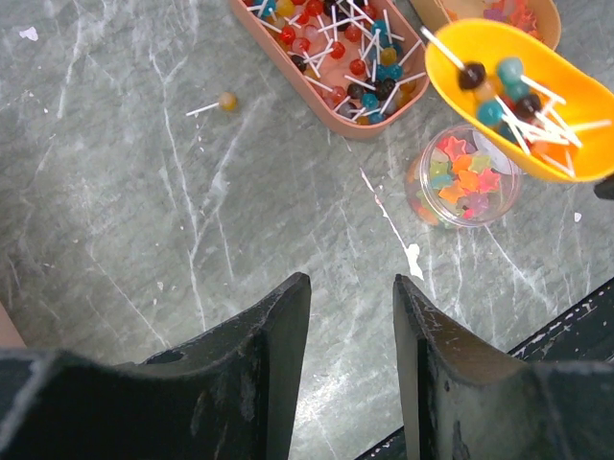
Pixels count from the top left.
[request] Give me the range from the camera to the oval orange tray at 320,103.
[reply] Depth: 12.9 inches.
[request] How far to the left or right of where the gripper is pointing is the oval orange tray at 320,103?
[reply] I'd say 1.3 inches left.
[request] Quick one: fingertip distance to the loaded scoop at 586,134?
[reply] About 6.7 inches straight-line.
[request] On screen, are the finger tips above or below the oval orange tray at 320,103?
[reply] The finger tips appear below the oval orange tray at 320,103 in the 2D image.
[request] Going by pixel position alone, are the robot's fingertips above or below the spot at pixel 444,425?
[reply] The robot's fingertips appear above the spot at pixel 444,425 in the 2D image.
